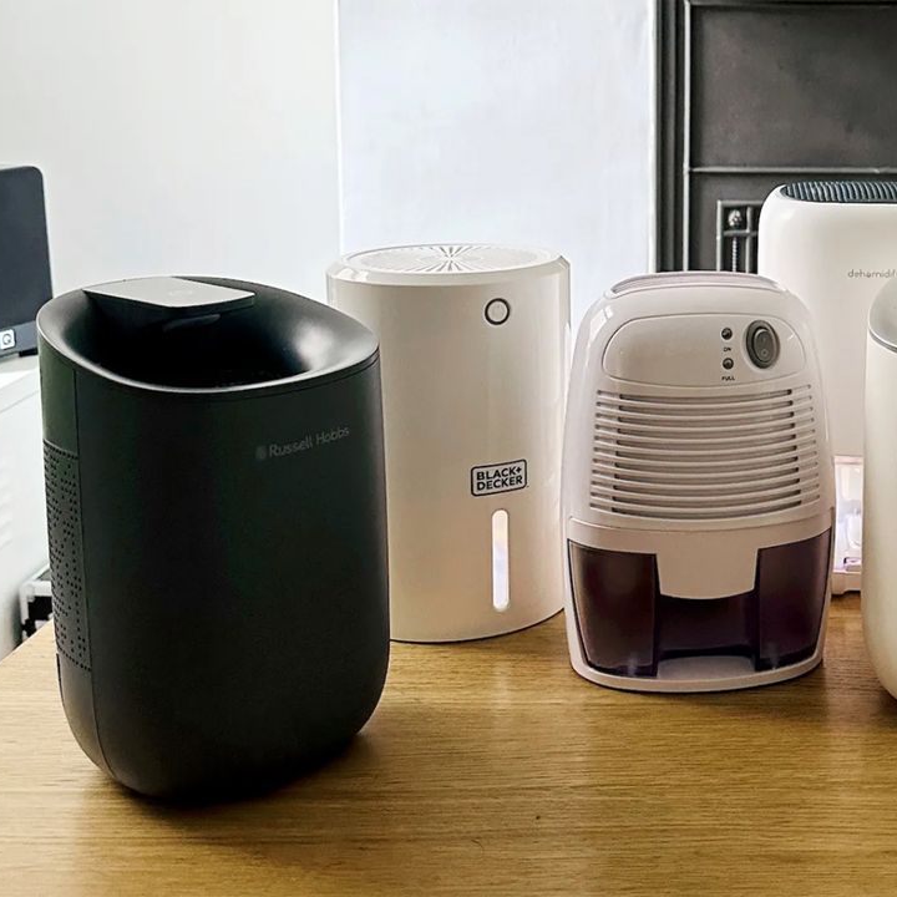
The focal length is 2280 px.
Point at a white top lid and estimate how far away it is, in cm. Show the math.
Position in the image: (441, 264)
Edges: (328, 270), (564, 259)
Apparent size = √((564 − 328)² + (270 − 259)²) = 236 px
Physical size ≈ 13.4 cm
Depth = focal length × physical size / apparent size = 2280 × 13.4 / 236 = 129.5 cm
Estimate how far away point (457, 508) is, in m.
1.286
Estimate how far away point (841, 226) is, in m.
1.323
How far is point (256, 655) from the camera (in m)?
1.102
